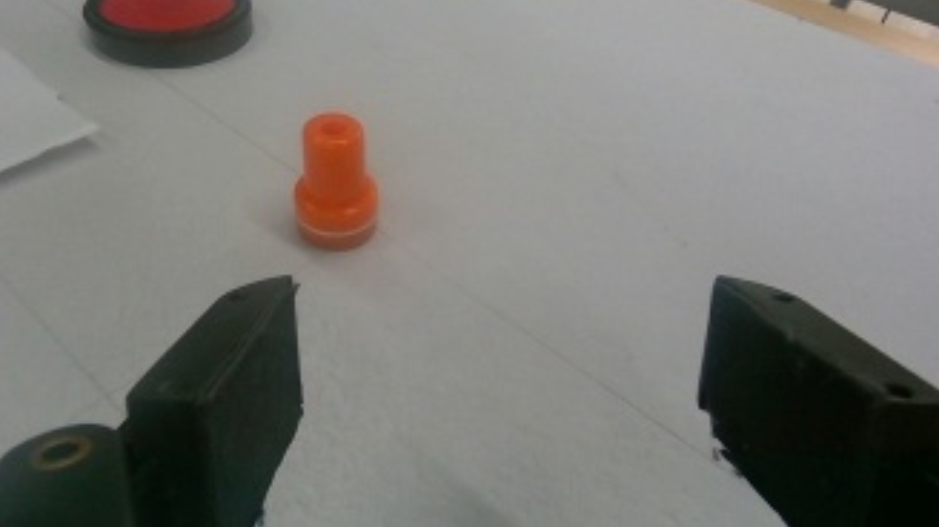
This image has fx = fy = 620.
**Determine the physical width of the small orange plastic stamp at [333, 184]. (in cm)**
2

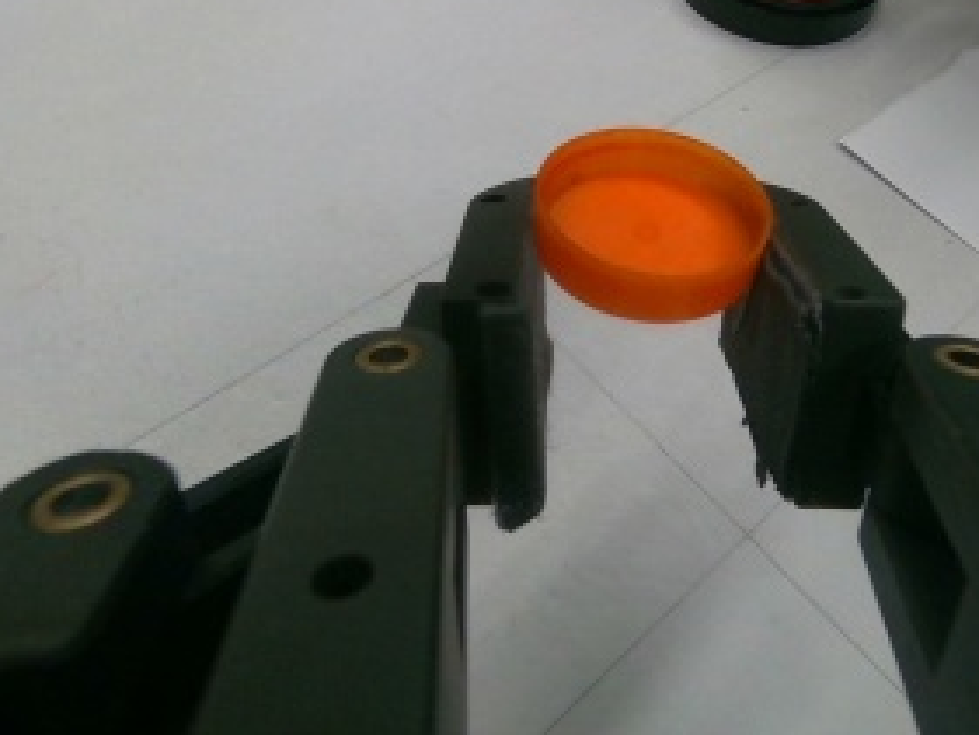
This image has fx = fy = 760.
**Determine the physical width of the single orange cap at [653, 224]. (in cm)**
3

